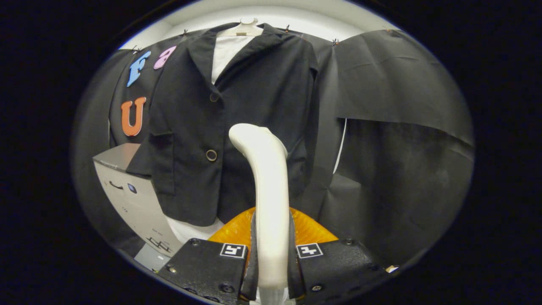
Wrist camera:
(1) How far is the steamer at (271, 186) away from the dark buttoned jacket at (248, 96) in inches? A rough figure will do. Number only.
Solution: 8
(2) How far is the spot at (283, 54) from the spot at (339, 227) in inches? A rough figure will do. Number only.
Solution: 41
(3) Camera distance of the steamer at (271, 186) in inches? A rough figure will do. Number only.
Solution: 4
